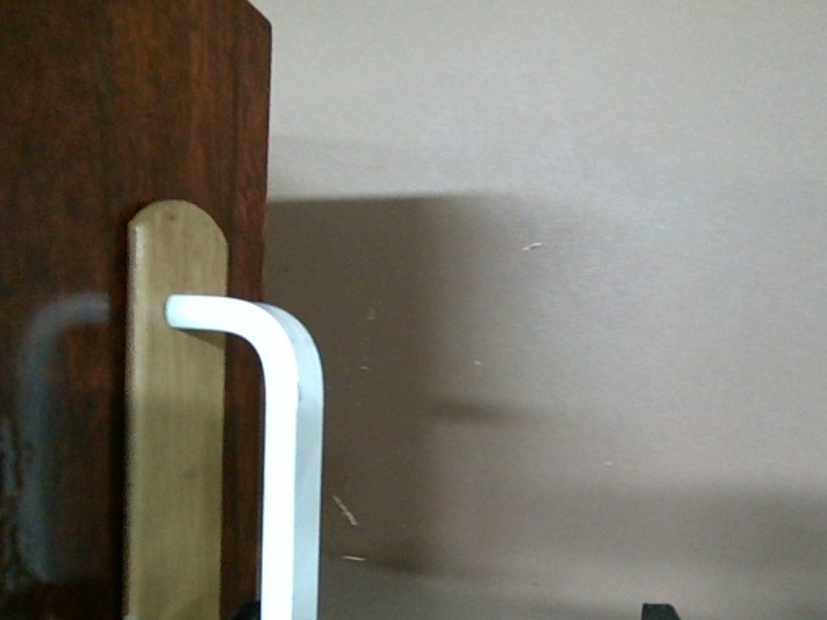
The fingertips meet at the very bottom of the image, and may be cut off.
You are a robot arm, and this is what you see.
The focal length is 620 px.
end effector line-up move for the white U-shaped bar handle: Left 0.04 metres and up 0.07 metres.
